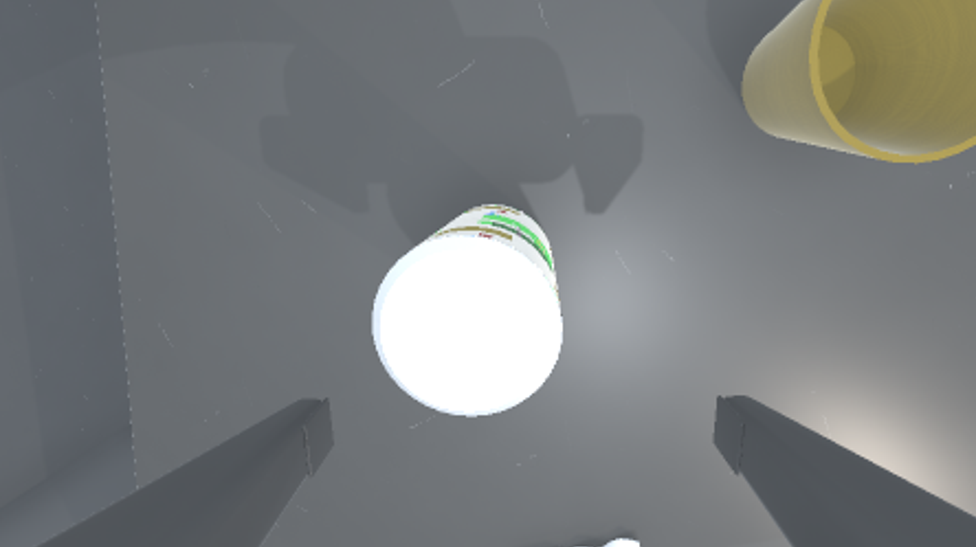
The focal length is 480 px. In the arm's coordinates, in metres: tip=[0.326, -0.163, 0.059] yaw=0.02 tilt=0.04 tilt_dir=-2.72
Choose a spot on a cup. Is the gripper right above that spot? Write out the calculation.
Cup: at (915, 38)
Going straight down, the gripper lands at: (525, 375)
Error right in the image: about 0.169 m
Error up in the image: about 0.120 m
Image right, in the arm's axes = (cos(yaw), sin(yaw)) = (cos(0.02), sin(0.02)) = (1.000, 0.020)
Image up, in the arm's axes = (-sin(yaw), cos(yaw)) = (-0.020, 1.000)
Move = error right * image right + error up * image up = 0.169 * (1.000, 0.020) + 0.120 * (-0.020, 1.000) = (0.167, 0.123) m
Goal = tip + move = (0.326, -0.163) + (0.167, 0.123) = (0.493, -0.040) m
Length of the move = sqrt(0.167^2 + 0.123^2) = 0.207 m
Lined up (within 0.02 m)? 0.207 >= 0.02, so no
